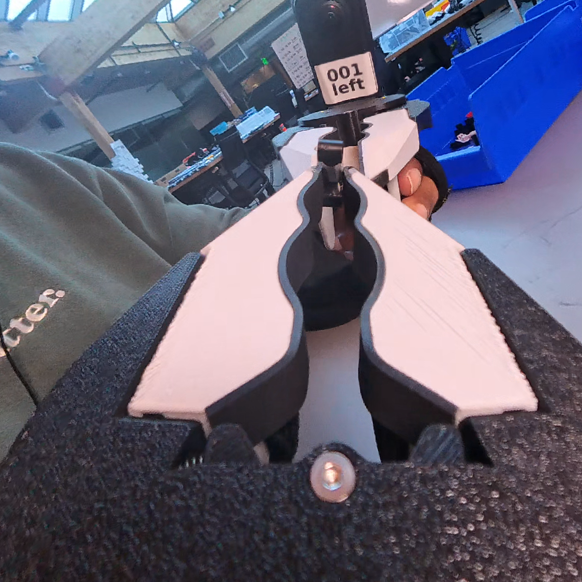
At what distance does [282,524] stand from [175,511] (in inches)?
0.50

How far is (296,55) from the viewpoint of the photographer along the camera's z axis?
2305 millimetres

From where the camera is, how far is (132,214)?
16.03 inches

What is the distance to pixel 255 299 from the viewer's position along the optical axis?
0.086 m

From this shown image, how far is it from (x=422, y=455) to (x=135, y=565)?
0.036m

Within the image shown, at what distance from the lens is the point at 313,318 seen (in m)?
0.407

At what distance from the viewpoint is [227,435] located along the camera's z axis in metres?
0.066

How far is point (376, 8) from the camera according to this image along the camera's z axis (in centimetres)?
207.3

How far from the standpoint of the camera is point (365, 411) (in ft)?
0.951

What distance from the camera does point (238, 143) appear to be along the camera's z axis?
3864 mm

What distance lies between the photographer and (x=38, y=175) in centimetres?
36.1

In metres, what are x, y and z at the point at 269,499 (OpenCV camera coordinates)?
(-0.002, 0.024, 0.056)

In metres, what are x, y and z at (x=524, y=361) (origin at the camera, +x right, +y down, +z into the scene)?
(0.041, 0.011, 0.070)

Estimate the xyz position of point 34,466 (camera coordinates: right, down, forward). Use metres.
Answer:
(-0.034, 0.022, 0.066)
